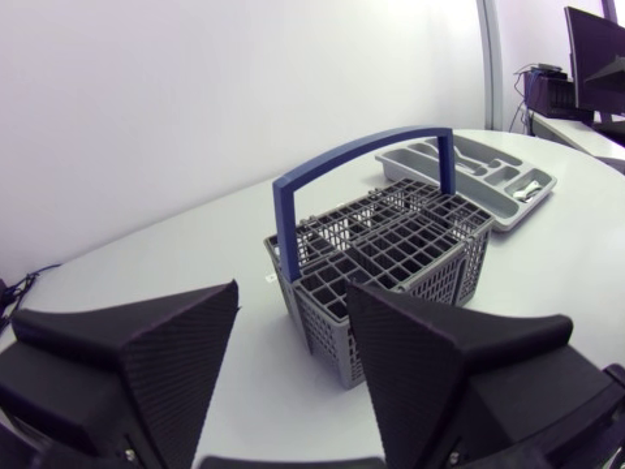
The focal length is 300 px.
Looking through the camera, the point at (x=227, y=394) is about 28.5 centimetres away.
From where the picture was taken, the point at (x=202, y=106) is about 61.7 centimetres away.
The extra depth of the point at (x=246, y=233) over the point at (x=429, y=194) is 23.0 centimetres.
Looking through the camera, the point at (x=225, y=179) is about 72.9 centimetres away.
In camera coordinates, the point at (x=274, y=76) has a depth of 67.3 centimetres.
